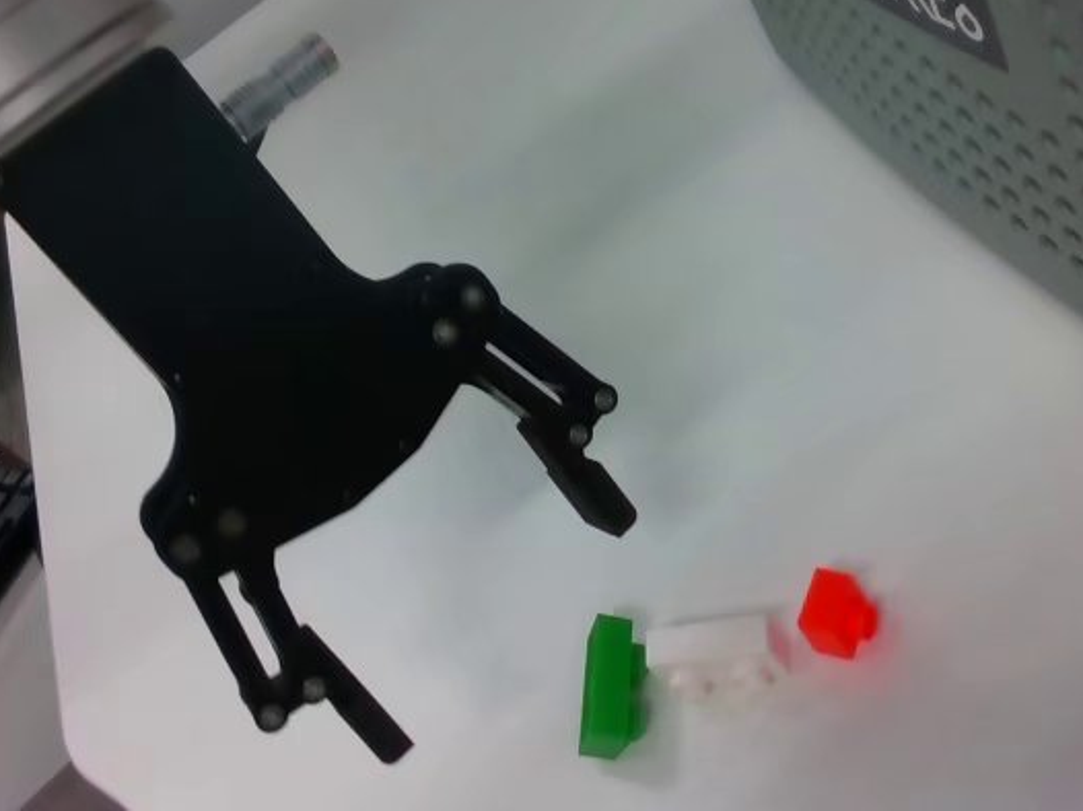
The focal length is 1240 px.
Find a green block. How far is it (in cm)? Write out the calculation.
Position in the image: (612, 684)
Edges: (608, 759), (619, 615)
Apparent size = √((619 - 608)² + (759 - 615)²) = 144 px
Real size ≈ 3.4 cm
Depth = focal length × real size / apparent size = 1240 × 3.4 / 144 = 29.3 cm
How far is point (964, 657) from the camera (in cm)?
28.4
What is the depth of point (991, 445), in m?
0.312
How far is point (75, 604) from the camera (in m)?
0.450
